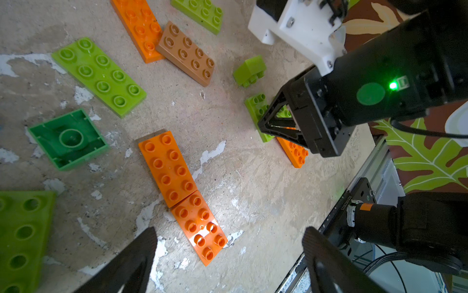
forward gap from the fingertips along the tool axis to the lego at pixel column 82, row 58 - 9.1 cm
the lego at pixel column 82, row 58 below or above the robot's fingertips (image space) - above
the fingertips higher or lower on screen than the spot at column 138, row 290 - higher
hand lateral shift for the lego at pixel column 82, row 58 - left by 12.6 cm
